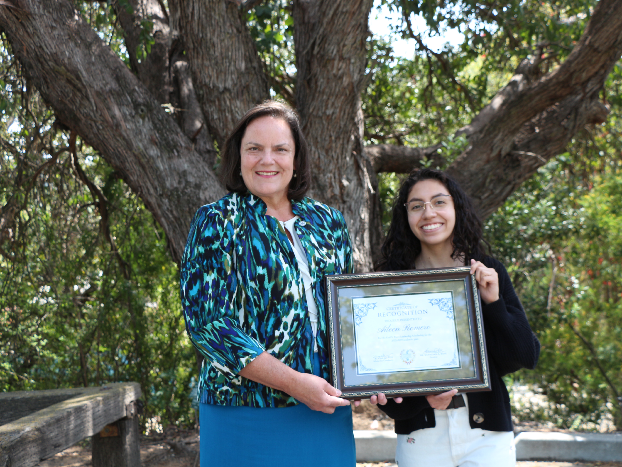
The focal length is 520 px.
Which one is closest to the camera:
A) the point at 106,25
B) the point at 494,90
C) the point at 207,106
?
the point at 207,106

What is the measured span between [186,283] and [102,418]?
1649mm

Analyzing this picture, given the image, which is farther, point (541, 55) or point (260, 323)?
point (541, 55)

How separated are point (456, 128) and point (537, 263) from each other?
8.01 feet

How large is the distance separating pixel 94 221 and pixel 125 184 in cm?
62

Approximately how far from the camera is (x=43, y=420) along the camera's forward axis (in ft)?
8.22

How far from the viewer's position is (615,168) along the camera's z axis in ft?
23.7

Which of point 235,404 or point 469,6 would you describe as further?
point 469,6

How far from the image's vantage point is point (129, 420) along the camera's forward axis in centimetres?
338

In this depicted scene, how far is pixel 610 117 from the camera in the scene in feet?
23.0

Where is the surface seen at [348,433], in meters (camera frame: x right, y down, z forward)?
(0.14, 0.77, 2.02)

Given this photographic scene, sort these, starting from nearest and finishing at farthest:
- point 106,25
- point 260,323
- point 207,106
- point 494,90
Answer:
point 260,323 < point 207,106 < point 106,25 < point 494,90

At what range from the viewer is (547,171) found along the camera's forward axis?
6.47m

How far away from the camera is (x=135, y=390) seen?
3.54 m

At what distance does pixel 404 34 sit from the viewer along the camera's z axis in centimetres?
584

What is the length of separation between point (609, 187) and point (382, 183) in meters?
2.83

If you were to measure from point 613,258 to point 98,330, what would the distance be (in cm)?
626

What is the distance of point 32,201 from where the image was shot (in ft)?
16.8

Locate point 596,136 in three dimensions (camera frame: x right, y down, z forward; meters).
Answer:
(4.06, -1.38, 7.35)

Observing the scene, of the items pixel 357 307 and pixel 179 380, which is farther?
pixel 179 380

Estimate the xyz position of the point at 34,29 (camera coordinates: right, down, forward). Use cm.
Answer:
(-175, -129, 336)

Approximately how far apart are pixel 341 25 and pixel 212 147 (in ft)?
4.35

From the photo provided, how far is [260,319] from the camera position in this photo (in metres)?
1.85
